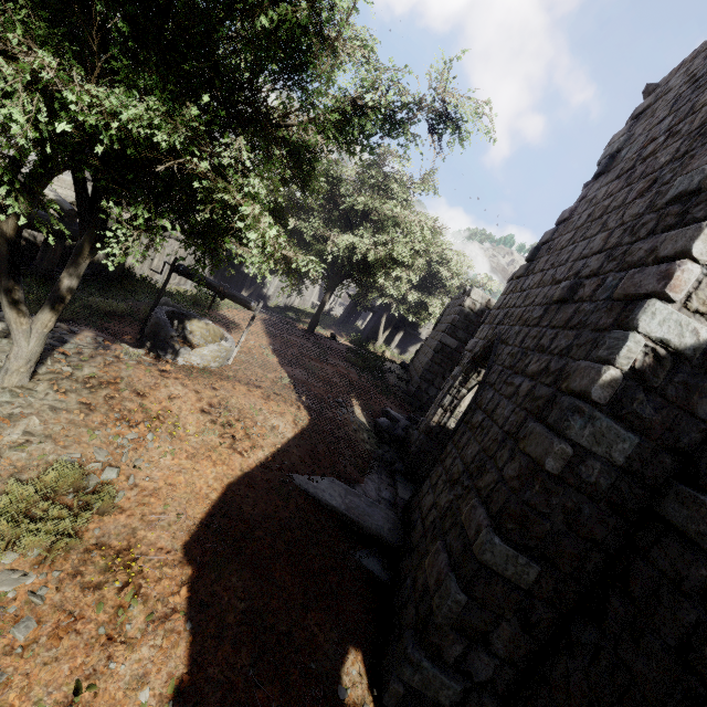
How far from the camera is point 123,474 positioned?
4.78 metres

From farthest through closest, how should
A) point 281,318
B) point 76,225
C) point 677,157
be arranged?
point 281,318 > point 76,225 > point 677,157

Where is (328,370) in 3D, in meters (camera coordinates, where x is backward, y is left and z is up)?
(-12.46, 0.88, -0.60)

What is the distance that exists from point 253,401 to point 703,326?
22.3ft

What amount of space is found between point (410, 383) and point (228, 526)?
11545 millimetres

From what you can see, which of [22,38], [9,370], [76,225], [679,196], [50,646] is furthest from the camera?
[76,225]

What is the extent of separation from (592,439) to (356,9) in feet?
13.9

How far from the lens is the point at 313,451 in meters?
7.25

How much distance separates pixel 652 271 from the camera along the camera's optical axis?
12.0 ft

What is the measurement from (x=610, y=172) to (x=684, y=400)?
16.7ft

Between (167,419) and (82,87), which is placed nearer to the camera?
(82,87)

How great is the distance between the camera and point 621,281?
4.22 m

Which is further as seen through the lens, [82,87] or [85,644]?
[85,644]

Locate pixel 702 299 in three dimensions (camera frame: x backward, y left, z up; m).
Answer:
(-3.41, -3.36, 0.52)

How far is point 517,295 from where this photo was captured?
25.6 ft

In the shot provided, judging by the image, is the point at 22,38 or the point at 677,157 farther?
the point at 677,157

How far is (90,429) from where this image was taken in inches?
195

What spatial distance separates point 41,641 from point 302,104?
226 inches

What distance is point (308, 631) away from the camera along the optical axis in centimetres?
421

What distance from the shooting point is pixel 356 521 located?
6195mm

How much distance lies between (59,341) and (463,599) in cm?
749

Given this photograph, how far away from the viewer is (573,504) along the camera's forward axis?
12.2 feet

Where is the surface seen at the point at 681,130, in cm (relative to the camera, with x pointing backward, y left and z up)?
(-486, -451, 306)
